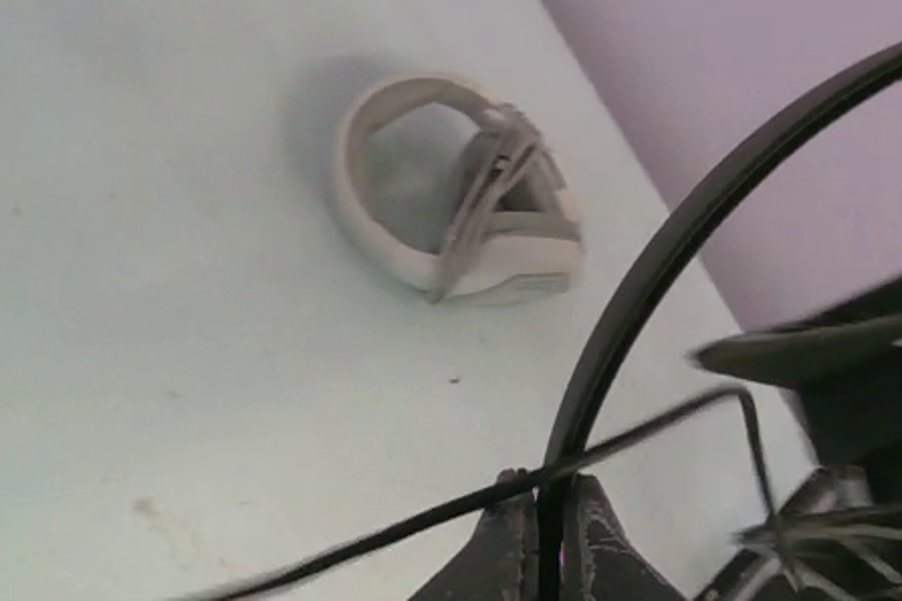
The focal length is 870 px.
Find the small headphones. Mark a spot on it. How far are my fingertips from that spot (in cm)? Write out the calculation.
Where the fingertips would meet: at (552, 484), depth ≈ 14.9 cm
Small headphones: at (509, 253), depth ≈ 61.5 cm
Forward = object depth − fingertip depth = 61.5 − 14.9 = 46.6 cm
Right of the fingertips ≈ -3.8 cm
Down from the fingertips ≈ -10.8 cm
Straight-line distance = √(forward² + right² + down²) = √(46.6² + (-3.8)² + (-10.8)²) = 48.0 cm
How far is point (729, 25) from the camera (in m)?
0.847
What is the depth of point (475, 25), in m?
0.829
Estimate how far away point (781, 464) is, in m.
0.858
